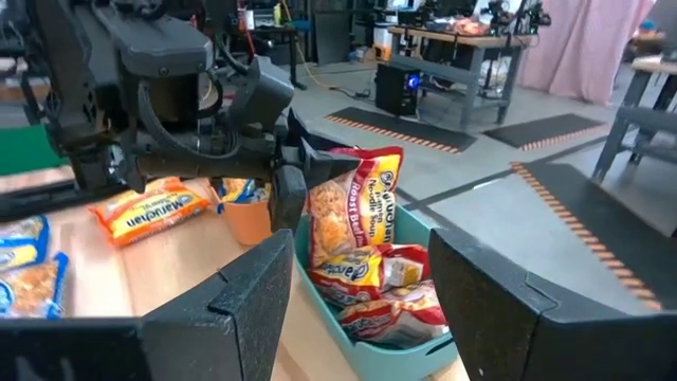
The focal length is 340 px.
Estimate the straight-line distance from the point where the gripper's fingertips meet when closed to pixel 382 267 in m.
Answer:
0.232

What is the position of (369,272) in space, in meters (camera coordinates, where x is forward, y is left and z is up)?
(0.323, -0.030, -0.079)

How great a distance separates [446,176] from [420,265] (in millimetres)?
2333

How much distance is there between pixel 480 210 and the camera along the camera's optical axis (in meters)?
2.153

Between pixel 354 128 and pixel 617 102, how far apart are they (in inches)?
135.79

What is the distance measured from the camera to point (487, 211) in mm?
2154

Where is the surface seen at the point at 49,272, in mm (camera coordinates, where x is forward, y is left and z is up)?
(384, 325, -95)

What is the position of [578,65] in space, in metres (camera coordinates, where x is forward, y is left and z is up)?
(4.391, -3.104, 1.584)

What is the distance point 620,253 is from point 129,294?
7.345ft

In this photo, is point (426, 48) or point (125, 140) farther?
point (426, 48)

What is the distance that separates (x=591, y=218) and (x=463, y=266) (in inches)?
99.00

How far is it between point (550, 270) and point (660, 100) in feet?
5.902

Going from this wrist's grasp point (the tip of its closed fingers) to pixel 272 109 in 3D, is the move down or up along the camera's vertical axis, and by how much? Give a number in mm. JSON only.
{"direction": "up", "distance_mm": 85}

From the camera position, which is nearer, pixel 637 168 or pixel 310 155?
pixel 310 155

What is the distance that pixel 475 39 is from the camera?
2.969 metres

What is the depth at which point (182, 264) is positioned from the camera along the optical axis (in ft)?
1.454

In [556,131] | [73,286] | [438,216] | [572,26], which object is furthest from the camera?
[572,26]

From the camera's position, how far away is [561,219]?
207.7 centimetres

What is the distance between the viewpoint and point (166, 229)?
19.98 inches

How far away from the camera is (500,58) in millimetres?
3336

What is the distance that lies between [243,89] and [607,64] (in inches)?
210.75

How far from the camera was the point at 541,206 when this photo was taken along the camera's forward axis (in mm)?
2196

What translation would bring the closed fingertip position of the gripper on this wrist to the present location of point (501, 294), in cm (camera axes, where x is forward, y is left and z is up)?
(-4.0, -2.3, -0.3)

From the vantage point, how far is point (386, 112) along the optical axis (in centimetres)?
387.9

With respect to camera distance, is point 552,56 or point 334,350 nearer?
point 334,350

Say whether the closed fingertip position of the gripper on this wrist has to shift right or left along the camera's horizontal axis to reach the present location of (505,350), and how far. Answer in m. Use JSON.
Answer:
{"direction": "right", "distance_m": 0.024}

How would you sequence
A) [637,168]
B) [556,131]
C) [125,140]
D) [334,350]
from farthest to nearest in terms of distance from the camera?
[556,131], [637,168], [334,350], [125,140]
